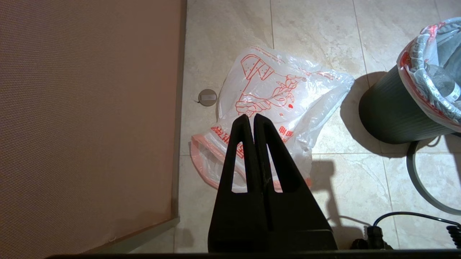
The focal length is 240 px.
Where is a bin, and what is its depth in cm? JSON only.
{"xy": [388, 111], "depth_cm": 60.6}
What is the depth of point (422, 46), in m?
0.47
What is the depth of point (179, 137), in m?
0.68
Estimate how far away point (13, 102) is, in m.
0.20
